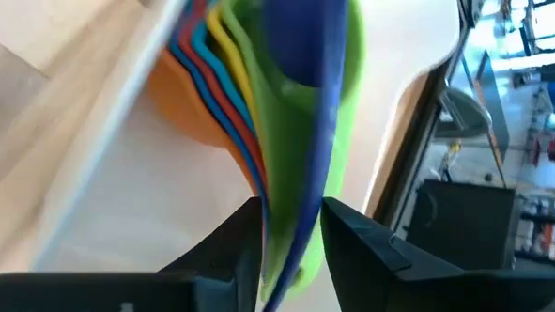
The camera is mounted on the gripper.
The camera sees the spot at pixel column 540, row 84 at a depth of 405 centimetres.
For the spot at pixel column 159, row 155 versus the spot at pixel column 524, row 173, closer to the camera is the spot at pixel column 159, row 155.
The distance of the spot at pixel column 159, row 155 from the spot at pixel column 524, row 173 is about 554 centimetres.
